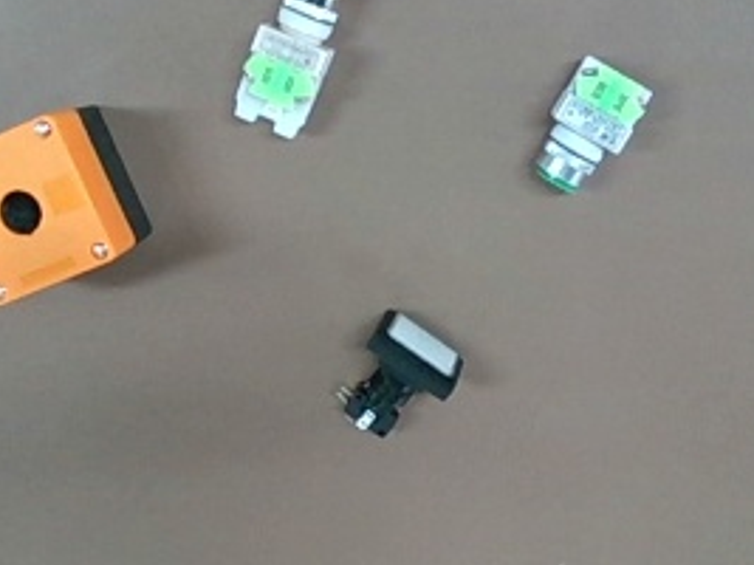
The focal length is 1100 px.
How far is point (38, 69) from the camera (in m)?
0.578
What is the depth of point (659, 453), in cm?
59.6
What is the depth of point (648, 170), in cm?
56.5
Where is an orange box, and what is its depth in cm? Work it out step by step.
Position in the image: (40, 204)
Edges: (8, 131), (72, 276)
Size in pixels = sqrt((72 - 8)^2 + (276 - 131)^2) = 158 px
Actual size: about 7.5 cm
Depth = focal length * actual size / size in pixels = 1100 * 7.5 / 158 = 52.2 cm
